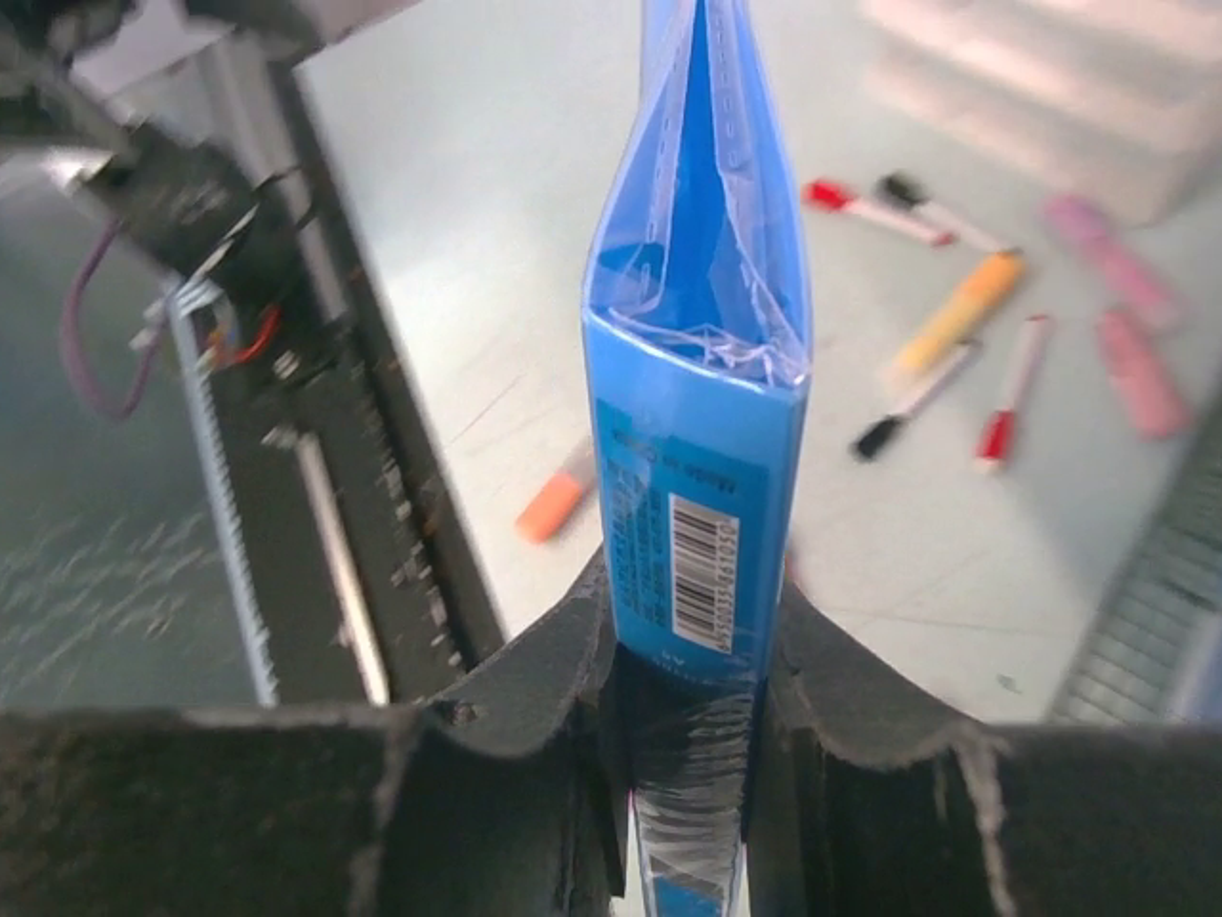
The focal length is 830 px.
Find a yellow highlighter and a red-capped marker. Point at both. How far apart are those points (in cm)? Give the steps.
Yellow highlighter: at (982, 291), depth ≈ 52.4 cm
Red-capped marker: at (993, 449), depth ≈ 49.2 cm
Offset across the image ≈ 10.1 cm
Depth offset = 52.4 - 49.2 = 3.2 cm
Distance = √(offset across the image² + depth offset²) = √(10.1² + 3.2²) = 10.6 cm
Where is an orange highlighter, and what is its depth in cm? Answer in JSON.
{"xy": [571, 482], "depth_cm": 53.0}
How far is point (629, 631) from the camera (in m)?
0.093
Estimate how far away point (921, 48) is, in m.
0.551
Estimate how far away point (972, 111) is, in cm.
56.6
